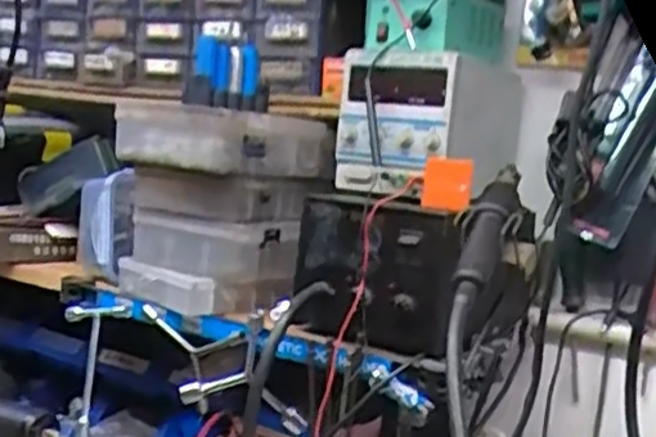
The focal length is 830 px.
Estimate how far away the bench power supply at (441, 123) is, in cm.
89.7
